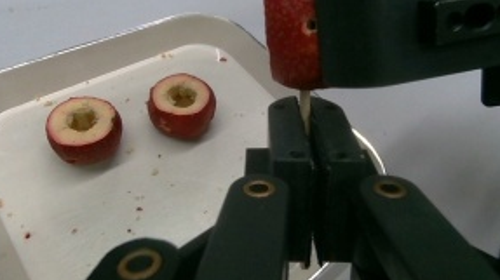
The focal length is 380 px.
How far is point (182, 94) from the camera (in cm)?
18.0
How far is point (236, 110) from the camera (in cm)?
19.9
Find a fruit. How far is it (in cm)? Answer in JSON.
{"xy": [84, 120], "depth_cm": 16.2}
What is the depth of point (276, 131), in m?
0.084
